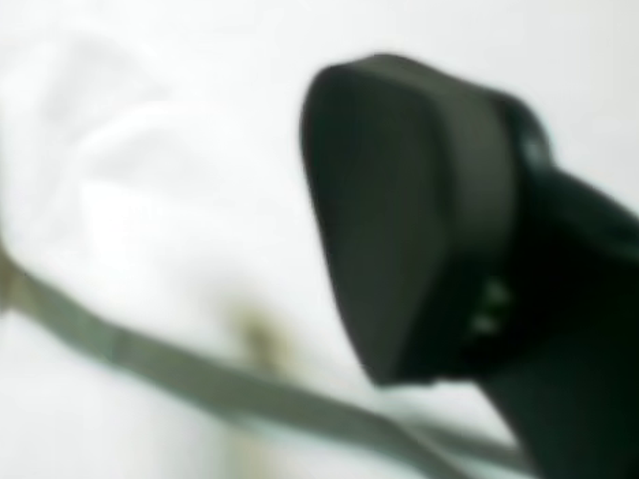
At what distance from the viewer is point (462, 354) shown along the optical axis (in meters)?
0.09

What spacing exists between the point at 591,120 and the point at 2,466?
0.648ft

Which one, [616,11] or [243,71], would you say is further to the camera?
[616,11]

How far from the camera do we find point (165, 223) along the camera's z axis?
186 mm

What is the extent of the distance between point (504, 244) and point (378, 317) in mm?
19

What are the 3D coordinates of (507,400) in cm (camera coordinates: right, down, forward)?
(1.8, 1.6, 8.7)

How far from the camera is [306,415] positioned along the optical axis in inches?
7.79

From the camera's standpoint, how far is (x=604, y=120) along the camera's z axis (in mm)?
253

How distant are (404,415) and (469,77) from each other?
4.11 inches

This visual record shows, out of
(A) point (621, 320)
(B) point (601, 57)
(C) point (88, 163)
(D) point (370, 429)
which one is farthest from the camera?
(B) point (601, 57)

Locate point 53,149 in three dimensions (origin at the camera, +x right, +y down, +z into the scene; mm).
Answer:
(-60, -20, 160)

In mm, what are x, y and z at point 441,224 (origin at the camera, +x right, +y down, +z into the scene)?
(11, -2, 79)

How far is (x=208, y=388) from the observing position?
0.19 m

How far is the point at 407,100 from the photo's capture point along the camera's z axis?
0.08 metres

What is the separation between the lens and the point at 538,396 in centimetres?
8.3

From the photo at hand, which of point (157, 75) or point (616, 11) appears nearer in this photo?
point (157, 75)

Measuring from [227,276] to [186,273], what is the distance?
1.4 cm

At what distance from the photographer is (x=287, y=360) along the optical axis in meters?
0.20

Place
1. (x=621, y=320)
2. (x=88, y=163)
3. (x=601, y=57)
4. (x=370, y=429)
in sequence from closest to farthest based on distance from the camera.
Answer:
(x=621, y=320)
(x=88, y=163)
(x=370, y=429)
(x=601, y=57)

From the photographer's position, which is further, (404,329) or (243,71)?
(243,71)

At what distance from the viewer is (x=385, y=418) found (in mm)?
204

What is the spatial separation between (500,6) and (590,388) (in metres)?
0.20

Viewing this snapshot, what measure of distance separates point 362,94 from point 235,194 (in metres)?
0.12
